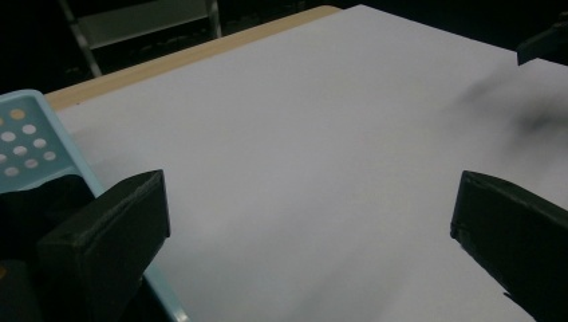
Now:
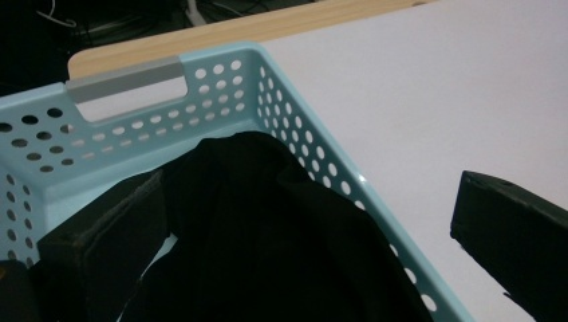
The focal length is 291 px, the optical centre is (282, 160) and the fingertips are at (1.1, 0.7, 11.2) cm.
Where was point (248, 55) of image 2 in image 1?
[29, 102]
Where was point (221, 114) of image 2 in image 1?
[27, 167]
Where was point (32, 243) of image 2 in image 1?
out of view
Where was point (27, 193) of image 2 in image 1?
out of view
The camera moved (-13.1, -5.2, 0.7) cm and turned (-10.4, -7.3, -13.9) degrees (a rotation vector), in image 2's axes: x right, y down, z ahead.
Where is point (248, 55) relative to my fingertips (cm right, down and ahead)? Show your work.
Match in image 1: (29, 102)
Lens distortion: small
Corrected for the turn = (29, 102) rotated by (10.4, 7.3, 13.9) degrees = (99, -2)
Parallax in x = 99 − 248 = -149 px
Pixels from centre = 99 − 282 = -183 px
Depth = (focal length × move right − pixels from centre × move ahead) / parallax = (291 × (-13.1) − (-183) × 0.7) / (-149) = (-3812.1 − (-128.1)) / (-149) = -3684 / (-149) = 24.7 cm
Right of the camera = (x − centre x) × depth / focal length = (248 − 282) × 24.7 / 291 = -2.9 cm
Down from the camera = (y − centre y) × depth / focal length = (55 − 160) × 24.7 / 291 = -8.9 cm
From the fingertips = (right, down, depth) − fingertips = (-2.9, -8.9, 24.7) − (1.1, 0.7, 11.2) = (-4.0, -9.6, 13.5) cm
Between the fingers? no
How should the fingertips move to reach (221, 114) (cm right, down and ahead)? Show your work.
Match in image 1: (27, 167)
Lens distortion: small
Corrected for the turn = (27, 167) rotated by (10.4, 7.3, 13.9) degrees = (91, 62)
Parallax in x = 91 − 221 = -130 px
Pixels from centre = 91 − 282 = -191 px
Depth = (focal length × move right − pixels from centre × move ahead) / parallax = (291 × (-13.1) − (-191) × 0.7) / (-130) = (-3812.1 − (-133.7)) / (-130) = -3678.4 / (-130) = 28.3 cm
Right of the camera = (x − centre x) × depth / focal length = (221 − 282) × 28.3 / 291 = -5.9 cm
Down from the camera = (y − centre y) × depth / focal length = (114 − 160) × 28.3 / 291 = -4.5 cm
From the fingertips = (right, down, depth) − fingertips = (-5.9, -4.5, 28.3) − (1.1, 0.7, 11.2) = (-7.0, -5.2, 17.1) cm
Between the fingers? no
